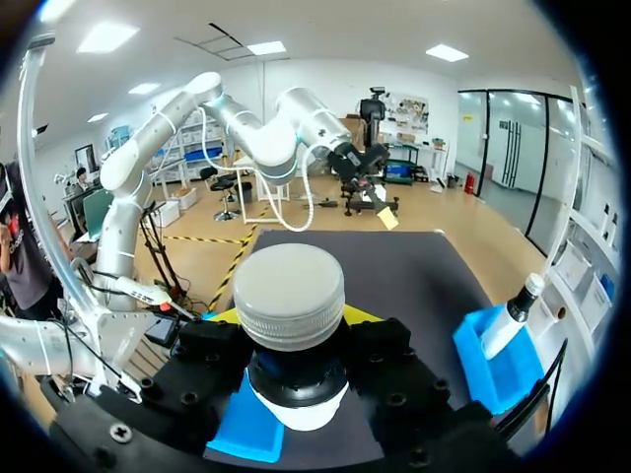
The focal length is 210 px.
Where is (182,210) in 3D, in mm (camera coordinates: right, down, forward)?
(-1808, -302, 2751)

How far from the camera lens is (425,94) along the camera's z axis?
124.44 inches

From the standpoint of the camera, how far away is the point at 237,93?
3.454m

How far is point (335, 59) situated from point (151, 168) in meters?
3.811

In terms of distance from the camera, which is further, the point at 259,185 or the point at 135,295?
the point at 259,185

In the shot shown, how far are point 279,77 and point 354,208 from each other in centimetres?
307.5

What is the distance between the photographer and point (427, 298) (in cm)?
42.7

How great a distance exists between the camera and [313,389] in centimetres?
8.2

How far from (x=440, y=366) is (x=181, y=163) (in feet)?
12.115

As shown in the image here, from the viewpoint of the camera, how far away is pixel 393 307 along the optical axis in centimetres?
41.7

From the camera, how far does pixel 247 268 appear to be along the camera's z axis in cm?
8.0

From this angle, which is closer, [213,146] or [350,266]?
[350,266]

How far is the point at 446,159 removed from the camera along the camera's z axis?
143.94 inches

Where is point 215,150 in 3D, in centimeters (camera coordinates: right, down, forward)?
(-180.1, -164.3, 377.8)

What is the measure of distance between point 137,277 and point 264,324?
2196 mm

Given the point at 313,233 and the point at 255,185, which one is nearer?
the point at 313,233

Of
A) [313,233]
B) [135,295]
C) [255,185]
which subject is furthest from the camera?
[255,185]

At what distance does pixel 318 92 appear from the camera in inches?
134.99

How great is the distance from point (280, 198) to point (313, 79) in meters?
2.576

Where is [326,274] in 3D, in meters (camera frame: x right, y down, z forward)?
(0.009, 0.017, 0.078)

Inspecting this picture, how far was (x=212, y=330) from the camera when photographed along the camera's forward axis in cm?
7.5

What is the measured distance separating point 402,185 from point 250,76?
3.696 meters

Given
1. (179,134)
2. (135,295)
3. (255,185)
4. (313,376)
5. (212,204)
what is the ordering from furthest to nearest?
1. (179,134)
2. (255,185)
3. (212,204)
4. (135,295)
5. (313,376)
